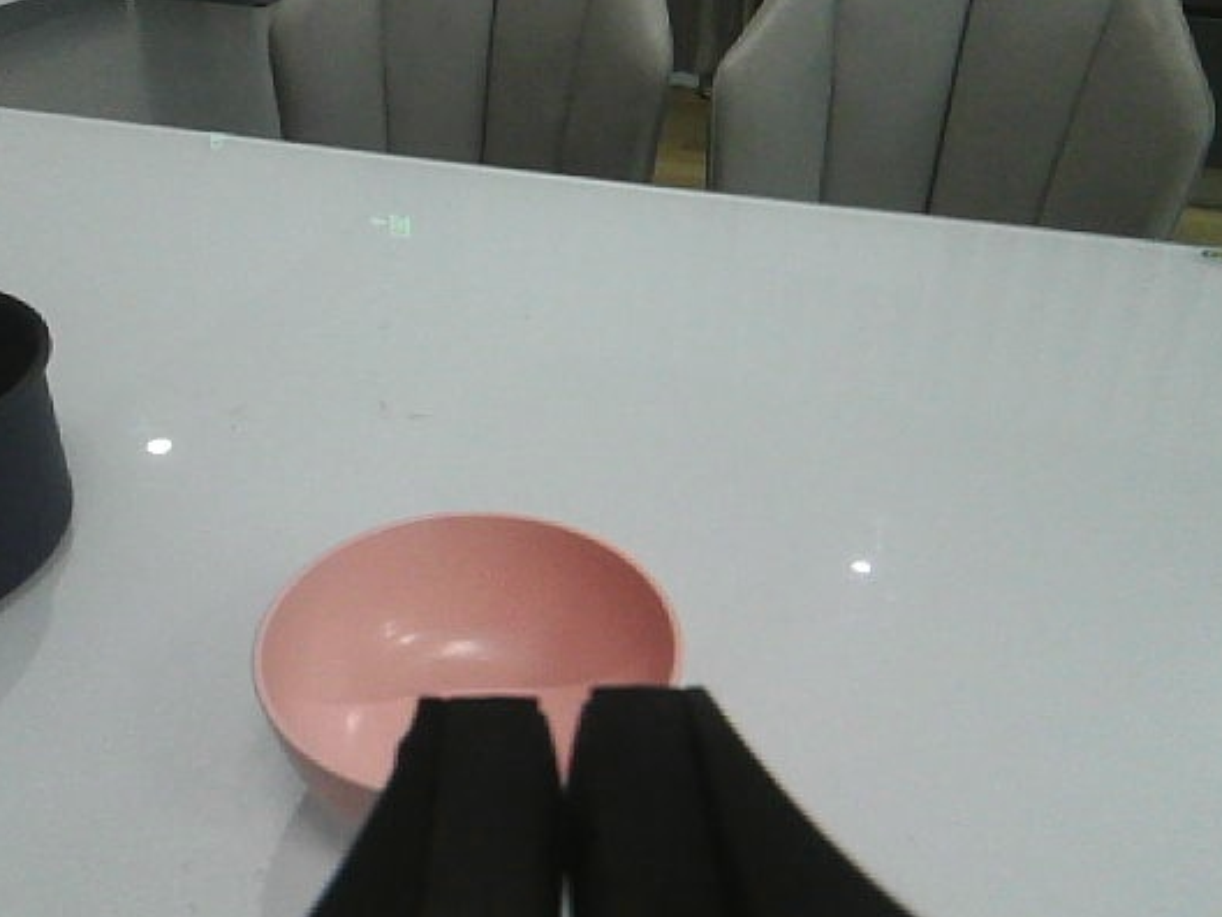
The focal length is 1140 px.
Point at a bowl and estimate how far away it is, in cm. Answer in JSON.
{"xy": [464, 603], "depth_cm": 40.9}
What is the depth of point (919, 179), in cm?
122.3
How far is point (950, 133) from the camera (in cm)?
120.1
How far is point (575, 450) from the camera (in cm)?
55.8
